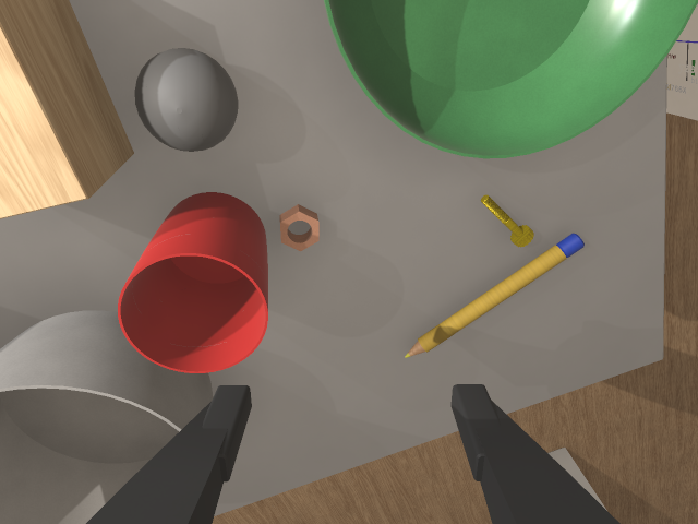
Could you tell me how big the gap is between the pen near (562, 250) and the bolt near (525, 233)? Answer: 0.017 m
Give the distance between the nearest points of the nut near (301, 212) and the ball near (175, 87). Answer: 0.049 m
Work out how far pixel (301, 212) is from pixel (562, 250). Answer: 0.150 m
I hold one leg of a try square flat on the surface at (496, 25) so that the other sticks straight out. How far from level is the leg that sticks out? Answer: 90°
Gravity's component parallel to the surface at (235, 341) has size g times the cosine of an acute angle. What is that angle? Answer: 1°
